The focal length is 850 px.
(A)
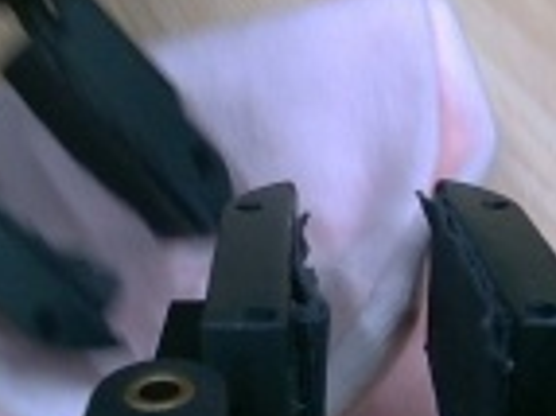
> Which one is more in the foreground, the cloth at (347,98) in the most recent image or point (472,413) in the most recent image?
point (472,413) in the most recent image
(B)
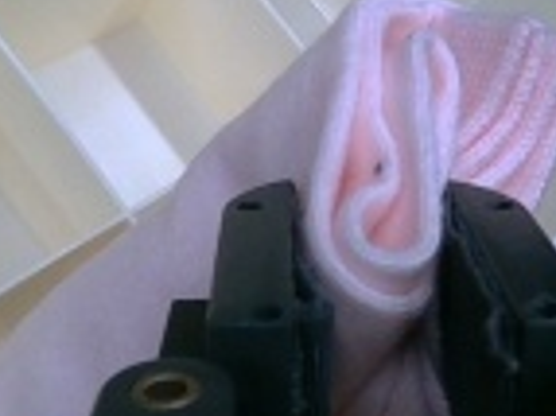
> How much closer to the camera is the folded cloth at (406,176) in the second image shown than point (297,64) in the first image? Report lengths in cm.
5.3
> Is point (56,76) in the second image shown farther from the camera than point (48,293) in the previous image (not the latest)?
Yep.
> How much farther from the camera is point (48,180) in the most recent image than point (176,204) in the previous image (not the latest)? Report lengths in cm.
7.0
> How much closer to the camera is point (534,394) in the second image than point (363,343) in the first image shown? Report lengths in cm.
2.6
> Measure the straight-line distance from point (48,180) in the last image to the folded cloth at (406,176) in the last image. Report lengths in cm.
11.5
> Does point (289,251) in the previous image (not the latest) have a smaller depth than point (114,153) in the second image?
Yep.
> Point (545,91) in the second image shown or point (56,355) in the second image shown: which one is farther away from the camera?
point (56,355) in the second image shown
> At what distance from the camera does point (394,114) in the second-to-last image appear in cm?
12.9
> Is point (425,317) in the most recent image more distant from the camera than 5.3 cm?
Yep.
